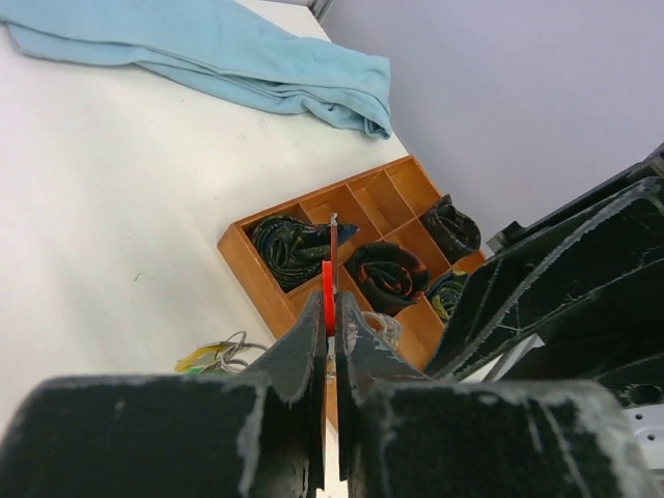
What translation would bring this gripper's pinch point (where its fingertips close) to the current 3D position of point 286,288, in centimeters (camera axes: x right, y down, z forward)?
(-4.8, 2.1, 25.0)

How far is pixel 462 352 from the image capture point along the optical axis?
0.162 meters

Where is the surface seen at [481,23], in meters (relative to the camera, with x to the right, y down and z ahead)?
(0.224, -0.351, 0.626)

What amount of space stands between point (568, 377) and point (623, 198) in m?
0.068

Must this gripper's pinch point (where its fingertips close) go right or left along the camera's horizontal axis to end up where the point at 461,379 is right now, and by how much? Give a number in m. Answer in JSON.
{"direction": "right", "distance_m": 0.050}

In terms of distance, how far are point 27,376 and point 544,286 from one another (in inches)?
13.50

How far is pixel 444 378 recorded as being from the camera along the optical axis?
0.158m

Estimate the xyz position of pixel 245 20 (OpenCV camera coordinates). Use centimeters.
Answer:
(-12.7, -31.0, 54.6)

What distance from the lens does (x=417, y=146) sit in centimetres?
76.6

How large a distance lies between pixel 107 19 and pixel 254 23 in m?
0.184

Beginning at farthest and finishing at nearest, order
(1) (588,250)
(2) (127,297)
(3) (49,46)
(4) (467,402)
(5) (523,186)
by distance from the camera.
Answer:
(5) (523,186) → (3) (49,46) → (2) (127,297) → (1) (588,250) → (4) (467,402)

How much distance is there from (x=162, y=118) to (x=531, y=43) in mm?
526

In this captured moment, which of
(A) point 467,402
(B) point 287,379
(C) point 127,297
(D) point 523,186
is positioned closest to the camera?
(A) point 467,402

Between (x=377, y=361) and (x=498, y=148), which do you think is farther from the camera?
(x=498, y=148)

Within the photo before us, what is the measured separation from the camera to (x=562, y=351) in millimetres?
168

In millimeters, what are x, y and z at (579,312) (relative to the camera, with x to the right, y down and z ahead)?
(99, 27, 165)

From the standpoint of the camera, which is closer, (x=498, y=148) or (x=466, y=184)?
(x=498, y=148)

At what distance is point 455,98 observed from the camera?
0.689m

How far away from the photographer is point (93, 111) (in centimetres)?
41.9

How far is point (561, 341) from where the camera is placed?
6.96 inches

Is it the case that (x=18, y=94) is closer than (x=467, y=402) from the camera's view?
No

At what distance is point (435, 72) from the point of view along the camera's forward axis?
0.699m

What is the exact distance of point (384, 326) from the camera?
16.48 inches

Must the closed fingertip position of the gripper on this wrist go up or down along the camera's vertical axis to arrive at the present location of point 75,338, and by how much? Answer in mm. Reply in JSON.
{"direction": "down", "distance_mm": 53}

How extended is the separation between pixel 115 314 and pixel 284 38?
1.456 ft

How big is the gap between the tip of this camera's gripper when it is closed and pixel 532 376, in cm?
9.1
